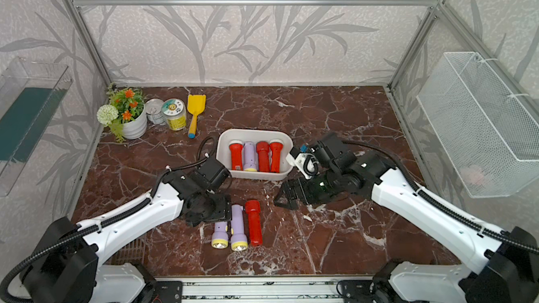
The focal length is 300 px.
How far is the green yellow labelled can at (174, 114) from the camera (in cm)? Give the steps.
Real size ≈ 11.5 cm
Edge pixels: (174, 98), (174, 130)
Size in pixels = 130 - 98 = 32 px
Depth = focal length · real size / size in pixels = 300 · 11.5 / 32 = 107.8 cm
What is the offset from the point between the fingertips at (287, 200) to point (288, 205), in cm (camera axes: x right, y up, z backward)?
-1.2, 1.7, 8.7
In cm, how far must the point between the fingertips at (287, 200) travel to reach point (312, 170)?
11.8
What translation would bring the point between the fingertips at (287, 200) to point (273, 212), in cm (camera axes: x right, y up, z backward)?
-2.3, -7.3, -13.0
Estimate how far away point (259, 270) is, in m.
0.800
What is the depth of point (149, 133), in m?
1.087
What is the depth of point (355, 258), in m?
0.818
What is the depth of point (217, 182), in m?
0.678
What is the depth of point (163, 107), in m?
1.055
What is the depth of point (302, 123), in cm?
111.9
